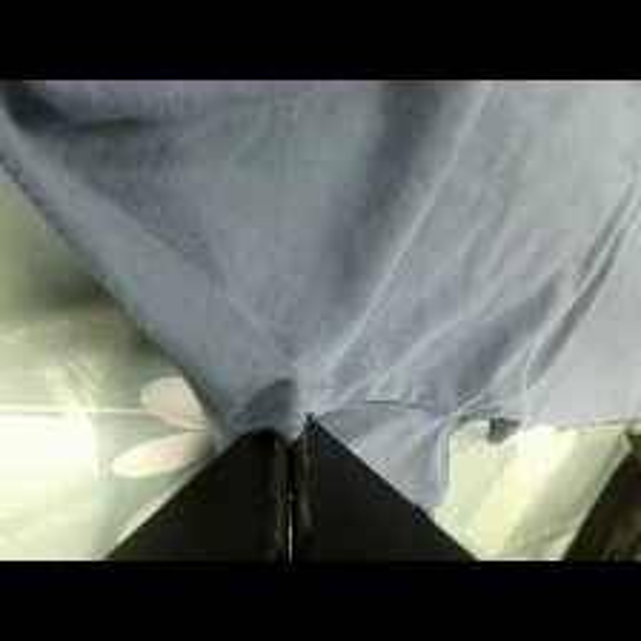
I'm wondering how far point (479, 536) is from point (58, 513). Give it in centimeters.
About 34.9 cm
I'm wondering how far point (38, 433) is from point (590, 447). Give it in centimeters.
About 50.7 cm
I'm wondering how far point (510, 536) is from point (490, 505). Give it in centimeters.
About 9.5 cm
